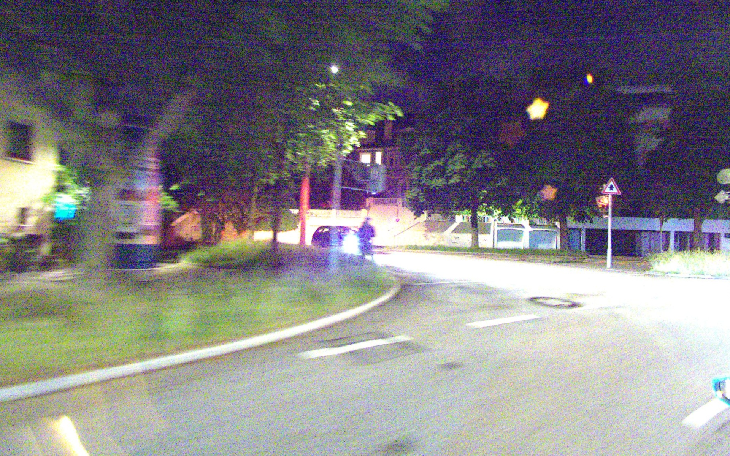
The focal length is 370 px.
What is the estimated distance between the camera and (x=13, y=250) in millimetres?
11670

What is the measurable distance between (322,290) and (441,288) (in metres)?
3.51

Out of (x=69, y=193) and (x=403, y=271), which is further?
(x=69, y=193)

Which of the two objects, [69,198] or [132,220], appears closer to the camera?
[132,220]

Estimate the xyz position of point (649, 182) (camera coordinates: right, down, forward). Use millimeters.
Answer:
(18504, -3079, 24624)

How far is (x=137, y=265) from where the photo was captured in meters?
9.69

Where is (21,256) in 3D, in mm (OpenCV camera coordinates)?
(-10232, 729, 11061)

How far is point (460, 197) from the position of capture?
28.1 m

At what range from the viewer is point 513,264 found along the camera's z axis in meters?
16.0

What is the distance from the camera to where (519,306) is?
7.75 metres

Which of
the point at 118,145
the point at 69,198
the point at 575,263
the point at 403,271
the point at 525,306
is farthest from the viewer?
the point at 575,263

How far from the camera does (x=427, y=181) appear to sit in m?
26.2

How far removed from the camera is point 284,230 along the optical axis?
40.1m

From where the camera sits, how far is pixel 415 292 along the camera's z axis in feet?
28.9

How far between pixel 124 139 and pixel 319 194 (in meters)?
33.1

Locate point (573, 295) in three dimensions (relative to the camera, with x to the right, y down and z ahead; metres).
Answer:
(5.02, 1.51, 9.13)

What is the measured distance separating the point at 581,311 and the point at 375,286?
13.5ft

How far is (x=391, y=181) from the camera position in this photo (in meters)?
46.2

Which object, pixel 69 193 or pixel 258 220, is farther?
pixel 258 220

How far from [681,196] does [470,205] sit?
44.9ft

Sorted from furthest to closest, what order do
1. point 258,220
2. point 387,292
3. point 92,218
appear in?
point 258,220 → point 387,292 → point 92,218

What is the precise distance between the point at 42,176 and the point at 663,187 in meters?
31.8

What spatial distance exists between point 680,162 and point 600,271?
15.3 metres
